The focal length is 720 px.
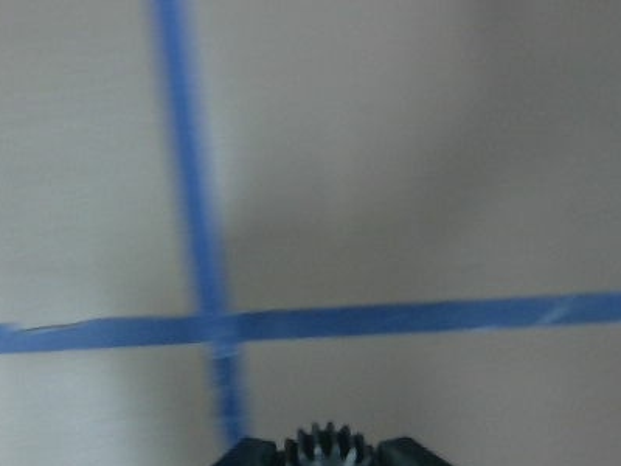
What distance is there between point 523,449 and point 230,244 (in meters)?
0.108

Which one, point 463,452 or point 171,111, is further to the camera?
point 463,452

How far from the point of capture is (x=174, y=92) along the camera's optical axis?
0.653 feet

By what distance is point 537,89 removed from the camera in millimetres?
204

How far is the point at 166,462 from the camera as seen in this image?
22.0cm

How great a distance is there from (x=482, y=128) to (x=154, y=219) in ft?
0.317

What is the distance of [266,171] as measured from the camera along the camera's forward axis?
20.5 cm

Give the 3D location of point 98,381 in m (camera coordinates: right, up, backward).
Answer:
(-0.063, -0.044, -0.214)

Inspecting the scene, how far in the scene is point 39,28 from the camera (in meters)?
0.194

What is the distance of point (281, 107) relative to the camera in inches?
7.92

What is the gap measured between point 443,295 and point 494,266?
1.7 centimetres

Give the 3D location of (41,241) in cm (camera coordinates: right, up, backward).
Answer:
(-7.8, -0.3, -20.6)

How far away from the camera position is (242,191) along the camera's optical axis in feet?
0.674

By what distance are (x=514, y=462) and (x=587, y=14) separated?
132 mm

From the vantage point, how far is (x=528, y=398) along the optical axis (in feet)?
0.726

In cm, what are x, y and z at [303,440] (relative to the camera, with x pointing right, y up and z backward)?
(-0.1, -4.1, -14.3)

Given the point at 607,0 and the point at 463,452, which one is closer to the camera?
the point at 607,0

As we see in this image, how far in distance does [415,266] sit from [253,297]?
48 mm

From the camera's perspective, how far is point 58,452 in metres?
0.218

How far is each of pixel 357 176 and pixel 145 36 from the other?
0.234ft
